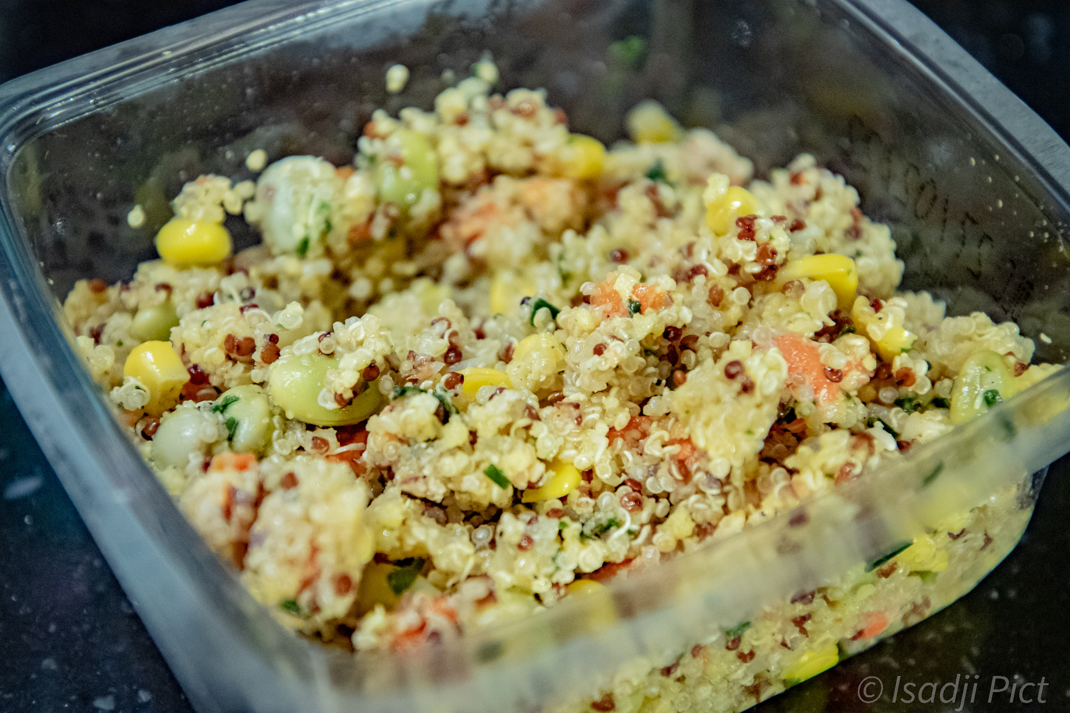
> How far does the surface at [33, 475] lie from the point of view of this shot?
0.197 meters
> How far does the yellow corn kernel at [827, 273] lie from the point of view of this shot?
0.173 meters
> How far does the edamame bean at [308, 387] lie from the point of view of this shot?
0.163 meters
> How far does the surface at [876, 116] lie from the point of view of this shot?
0.198 meters
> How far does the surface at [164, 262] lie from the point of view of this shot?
0.195 meters
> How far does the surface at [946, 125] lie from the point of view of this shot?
0.189 meters
